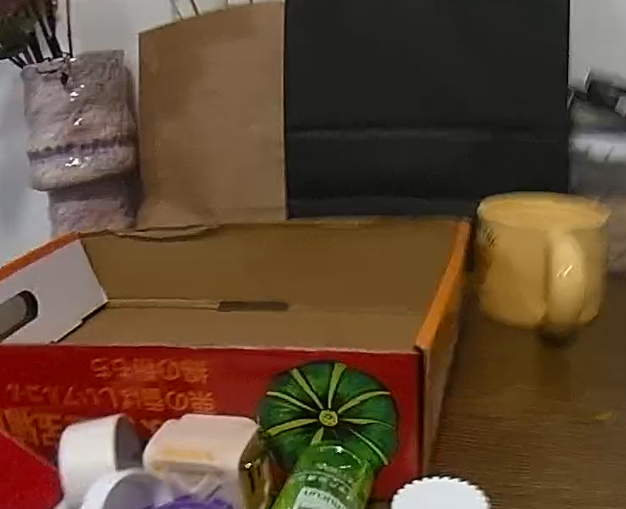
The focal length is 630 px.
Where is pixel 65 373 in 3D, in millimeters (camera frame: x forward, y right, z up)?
(279, -118, -49)

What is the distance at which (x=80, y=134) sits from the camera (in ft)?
2.198

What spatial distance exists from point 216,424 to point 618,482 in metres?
0.179

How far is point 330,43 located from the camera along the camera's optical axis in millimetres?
553

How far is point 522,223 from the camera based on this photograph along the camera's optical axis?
1.338 feet

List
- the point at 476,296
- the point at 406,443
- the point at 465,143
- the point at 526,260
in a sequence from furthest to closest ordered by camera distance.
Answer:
the point at 465,143, the point at 476,296, the point at 526,260, the point at 406,443

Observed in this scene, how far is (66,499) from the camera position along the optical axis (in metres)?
0.233

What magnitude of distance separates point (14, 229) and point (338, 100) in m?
0.580

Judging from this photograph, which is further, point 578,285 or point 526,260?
point 526,260

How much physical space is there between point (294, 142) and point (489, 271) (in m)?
0.238

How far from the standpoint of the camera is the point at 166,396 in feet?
0.869

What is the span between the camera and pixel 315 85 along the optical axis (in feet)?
1.863

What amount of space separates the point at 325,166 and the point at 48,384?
1.163 ft

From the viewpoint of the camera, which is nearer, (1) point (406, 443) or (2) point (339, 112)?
(1) point (406, 443)

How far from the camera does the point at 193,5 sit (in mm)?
698

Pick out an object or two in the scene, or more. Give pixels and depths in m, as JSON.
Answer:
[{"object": "black paper bag", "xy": [426, 65], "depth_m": 0.526}, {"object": "brown paper bag", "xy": [213, 108], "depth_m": 0.653}, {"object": "red box", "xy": [155, 372], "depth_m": 0.263}]

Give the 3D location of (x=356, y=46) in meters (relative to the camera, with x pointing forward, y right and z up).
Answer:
(0.545, 0.032, 0.186)

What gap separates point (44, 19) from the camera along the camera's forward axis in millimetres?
663
